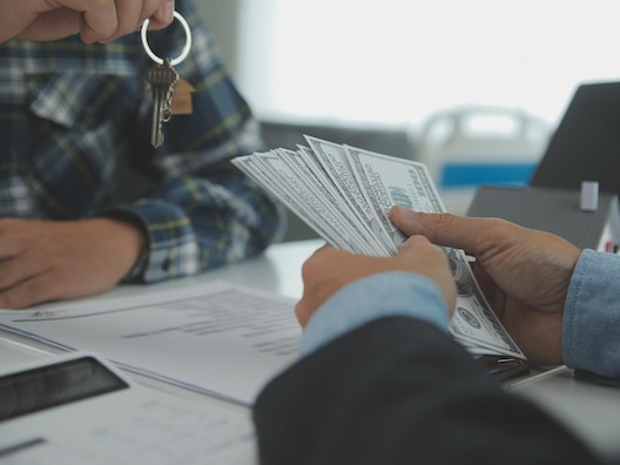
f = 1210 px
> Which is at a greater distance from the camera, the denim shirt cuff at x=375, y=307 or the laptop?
The laptop
